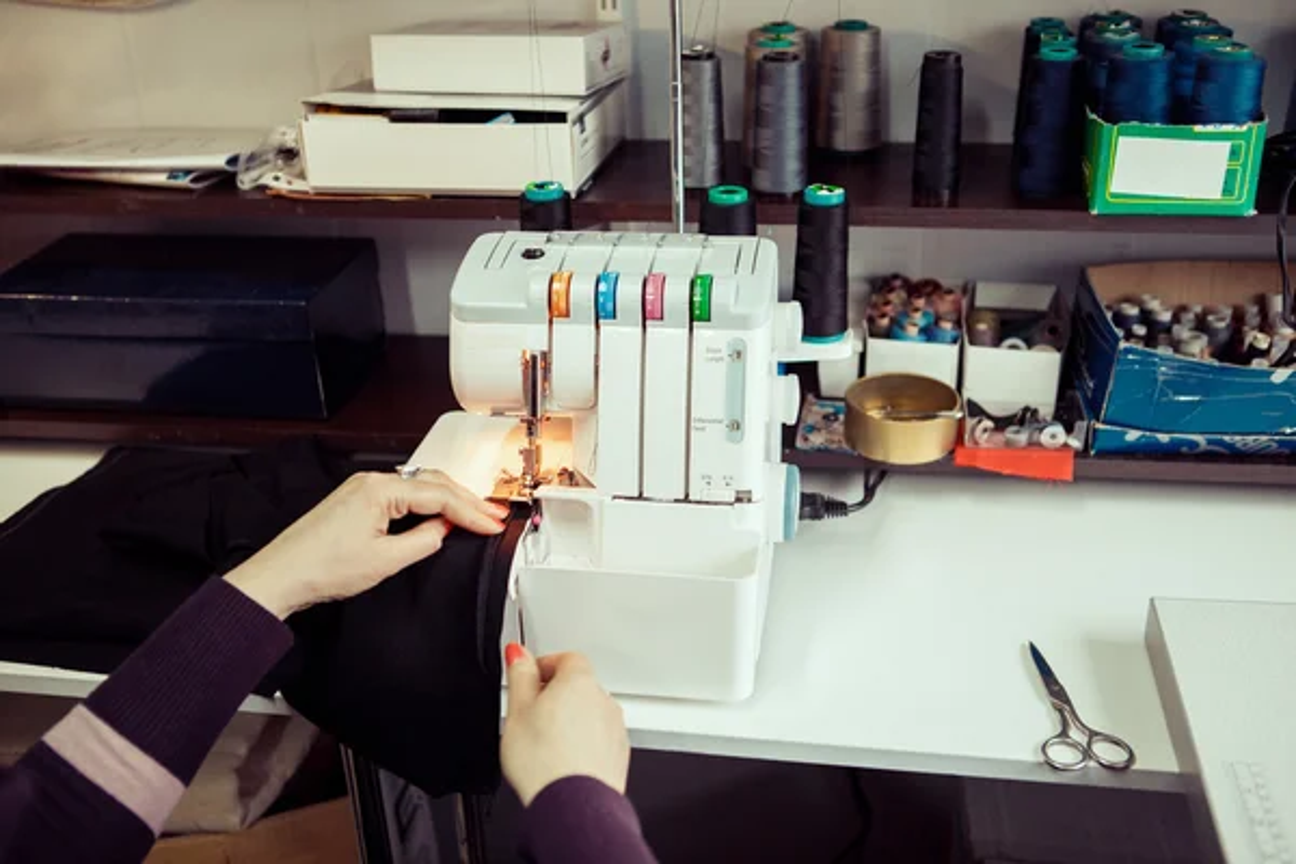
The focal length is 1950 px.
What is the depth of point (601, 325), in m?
1.60
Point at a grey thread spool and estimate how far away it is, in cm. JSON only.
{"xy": [754, 55], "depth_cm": 197.1}
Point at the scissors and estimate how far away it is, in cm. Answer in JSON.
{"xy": [1070, 744], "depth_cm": 162.9}
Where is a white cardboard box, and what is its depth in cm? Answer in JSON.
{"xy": [456, 147], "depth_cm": 192.9}
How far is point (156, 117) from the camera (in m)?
2.21
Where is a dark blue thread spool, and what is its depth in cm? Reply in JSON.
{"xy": [1050, 126], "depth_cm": 188.1}
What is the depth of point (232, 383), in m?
2.05
